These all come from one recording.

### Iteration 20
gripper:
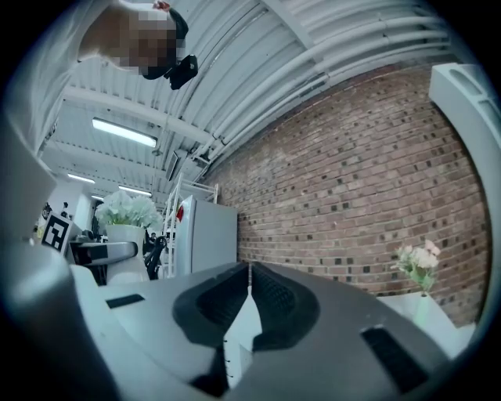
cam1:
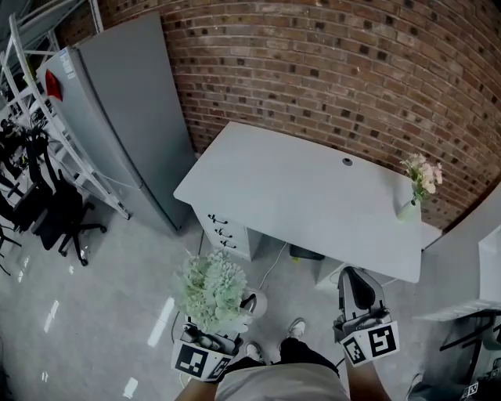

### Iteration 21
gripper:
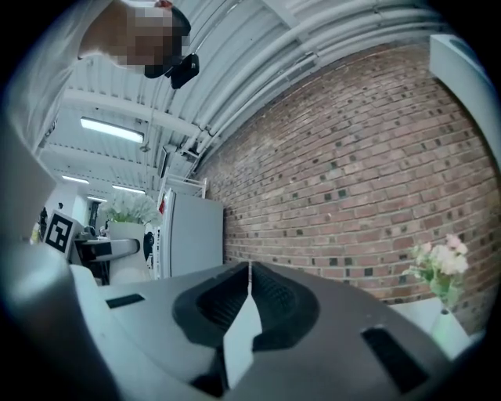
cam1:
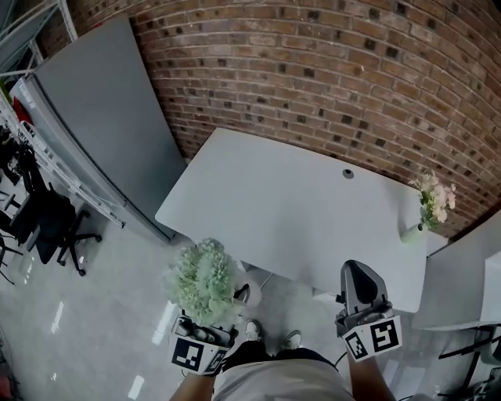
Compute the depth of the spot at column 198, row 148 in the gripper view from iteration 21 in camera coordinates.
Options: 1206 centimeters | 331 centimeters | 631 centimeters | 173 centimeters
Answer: 173 centimeters
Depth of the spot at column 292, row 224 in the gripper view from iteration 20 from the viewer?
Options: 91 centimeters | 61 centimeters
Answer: 91 centimeters
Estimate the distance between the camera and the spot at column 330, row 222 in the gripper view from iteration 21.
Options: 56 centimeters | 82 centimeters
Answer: 56 centimeters
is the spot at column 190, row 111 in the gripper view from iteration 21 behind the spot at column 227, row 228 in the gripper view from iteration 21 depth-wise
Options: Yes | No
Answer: Yes
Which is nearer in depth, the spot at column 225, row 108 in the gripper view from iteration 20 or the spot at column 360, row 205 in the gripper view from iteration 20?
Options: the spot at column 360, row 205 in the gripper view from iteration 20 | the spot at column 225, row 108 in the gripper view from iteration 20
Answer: the spot at column 360, row 205 in the gripper view from iteration 20
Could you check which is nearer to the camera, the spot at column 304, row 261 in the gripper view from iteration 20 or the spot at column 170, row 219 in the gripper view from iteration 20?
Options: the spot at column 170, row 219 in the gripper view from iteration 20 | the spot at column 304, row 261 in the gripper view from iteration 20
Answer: the spot at column 304, row 261 in the gripper view from iteration 20
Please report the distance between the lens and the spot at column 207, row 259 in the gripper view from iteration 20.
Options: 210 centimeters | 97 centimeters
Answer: 97 centimeters
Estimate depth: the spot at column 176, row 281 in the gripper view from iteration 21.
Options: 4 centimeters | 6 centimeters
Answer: 6 centimeters
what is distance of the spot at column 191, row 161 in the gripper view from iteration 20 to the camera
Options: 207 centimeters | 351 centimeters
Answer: 207 centimeters
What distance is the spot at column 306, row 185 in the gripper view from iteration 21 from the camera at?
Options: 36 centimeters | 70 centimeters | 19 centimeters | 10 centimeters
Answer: 70 centimeters
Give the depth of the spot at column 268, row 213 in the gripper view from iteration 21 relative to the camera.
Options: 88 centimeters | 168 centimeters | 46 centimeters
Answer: 88 centimeters
